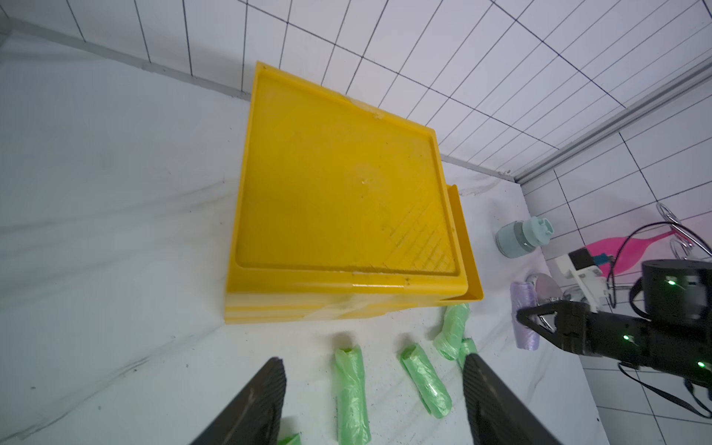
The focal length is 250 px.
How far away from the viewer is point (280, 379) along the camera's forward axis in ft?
0.300

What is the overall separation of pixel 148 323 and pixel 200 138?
0.837 ft

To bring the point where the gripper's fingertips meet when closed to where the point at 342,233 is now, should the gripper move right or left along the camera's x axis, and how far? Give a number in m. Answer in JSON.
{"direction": "left", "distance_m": 0.020}

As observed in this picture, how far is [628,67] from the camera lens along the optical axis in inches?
20.88

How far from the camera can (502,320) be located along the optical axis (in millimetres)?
569

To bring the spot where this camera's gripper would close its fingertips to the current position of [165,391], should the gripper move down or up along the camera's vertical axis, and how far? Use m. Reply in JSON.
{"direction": "down", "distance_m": 0.122}

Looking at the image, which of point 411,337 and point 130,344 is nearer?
point 130,344

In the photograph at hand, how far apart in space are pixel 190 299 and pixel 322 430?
0.234m

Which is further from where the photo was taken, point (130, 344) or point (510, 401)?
point (130, 344)

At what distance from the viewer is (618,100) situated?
1.997 feet

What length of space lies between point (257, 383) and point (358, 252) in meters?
0.125

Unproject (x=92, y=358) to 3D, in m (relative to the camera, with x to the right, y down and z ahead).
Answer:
(-0.283, 0.129, 0.256)

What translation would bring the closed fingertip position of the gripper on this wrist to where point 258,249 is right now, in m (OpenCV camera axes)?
(-0.071, -0.035, 0.066)

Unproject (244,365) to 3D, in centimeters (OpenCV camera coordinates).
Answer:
(-15.5, 16.7, 31.4)

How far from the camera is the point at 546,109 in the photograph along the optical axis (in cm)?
61.7

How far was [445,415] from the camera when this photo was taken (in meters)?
0.388

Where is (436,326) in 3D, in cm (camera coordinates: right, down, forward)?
(13.0, 18.3, 47.5)

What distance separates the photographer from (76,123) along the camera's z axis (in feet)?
1.054

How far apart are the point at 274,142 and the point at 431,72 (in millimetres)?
425

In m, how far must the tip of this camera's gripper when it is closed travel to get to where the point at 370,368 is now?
0.334

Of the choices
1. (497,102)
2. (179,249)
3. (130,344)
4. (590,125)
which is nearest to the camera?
(130,344)

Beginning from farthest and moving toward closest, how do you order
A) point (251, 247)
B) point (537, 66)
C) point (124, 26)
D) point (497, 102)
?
point (497, 102) → point (537, 66) → point (124, 26) → point (251, 247)

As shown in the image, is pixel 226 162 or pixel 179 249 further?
pixel 226 162

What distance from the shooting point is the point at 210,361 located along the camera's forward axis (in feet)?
0.984

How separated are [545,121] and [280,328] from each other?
76.3cm

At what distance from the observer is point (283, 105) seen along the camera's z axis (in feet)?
0.701

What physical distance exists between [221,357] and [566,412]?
2.365 ft
